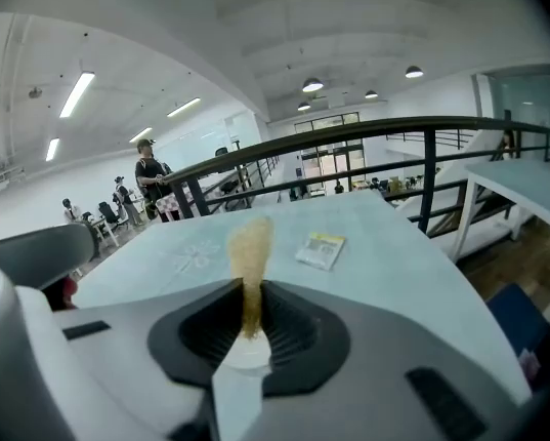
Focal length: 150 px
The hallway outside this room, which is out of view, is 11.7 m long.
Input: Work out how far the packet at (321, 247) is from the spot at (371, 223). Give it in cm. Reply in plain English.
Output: Measured in 3D, the distance from the packet at (321, 247) to the spot at (371, 223) is 16.2 centimetres.
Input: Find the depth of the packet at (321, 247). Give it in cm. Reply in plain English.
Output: By my estimate, the packet at (321, 247) is 34.8 centimetres from the camera.
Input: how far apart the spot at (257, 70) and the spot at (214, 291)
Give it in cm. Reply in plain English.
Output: In the real scene, the spot at (257, 70) and the spot at (214, 291) are separated by 481.1 centimetres, point to point.
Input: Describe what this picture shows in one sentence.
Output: A gripper with dark jaws holds a tan, bristly object over a pale table with a small packet on it, in a bright white room with railings and people in the background.
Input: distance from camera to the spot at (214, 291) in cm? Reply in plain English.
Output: The z-distance from the camera to the spot at (214, 291) is 8.5 centimetres.
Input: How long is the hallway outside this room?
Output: 11.7 m
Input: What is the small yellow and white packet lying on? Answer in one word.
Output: Table
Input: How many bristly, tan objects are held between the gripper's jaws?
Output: Just one
